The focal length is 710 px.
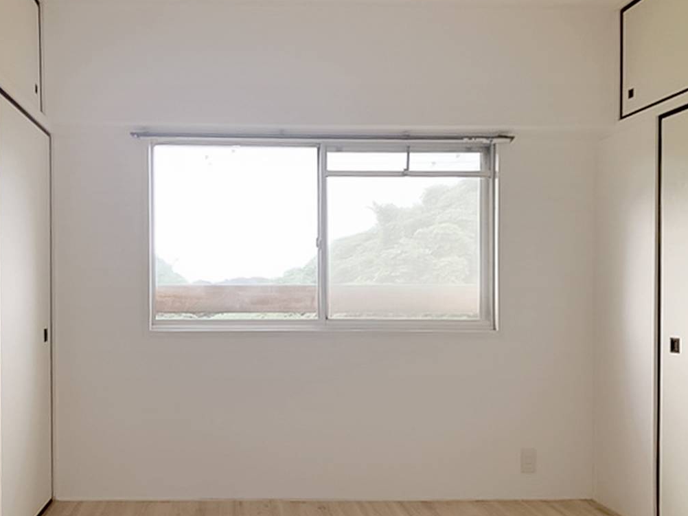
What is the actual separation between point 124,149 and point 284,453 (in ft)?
6.47

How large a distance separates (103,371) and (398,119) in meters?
2.19

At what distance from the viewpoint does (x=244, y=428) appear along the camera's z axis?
4066 millimetres

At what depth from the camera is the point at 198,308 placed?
164 inches

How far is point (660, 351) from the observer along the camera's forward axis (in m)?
3.62

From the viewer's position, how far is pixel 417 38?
160 inches

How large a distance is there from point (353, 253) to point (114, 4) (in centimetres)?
193

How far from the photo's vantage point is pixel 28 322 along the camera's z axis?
11.5 ft

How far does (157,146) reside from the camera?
165 inches

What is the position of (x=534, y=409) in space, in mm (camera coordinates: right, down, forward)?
(1113, 884, 4202)

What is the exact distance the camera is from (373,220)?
4.27 metres

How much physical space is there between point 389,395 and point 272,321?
804 mm

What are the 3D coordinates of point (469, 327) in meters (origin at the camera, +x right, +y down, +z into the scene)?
(0.74, 0.41, 4.26)

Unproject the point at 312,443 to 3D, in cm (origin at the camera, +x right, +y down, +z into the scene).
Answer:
(-18, 107, 409)

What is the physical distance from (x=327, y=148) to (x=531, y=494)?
2360 mm

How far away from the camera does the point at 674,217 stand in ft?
11.5

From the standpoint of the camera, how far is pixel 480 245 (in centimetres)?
431

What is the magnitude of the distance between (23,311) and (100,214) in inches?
31.8
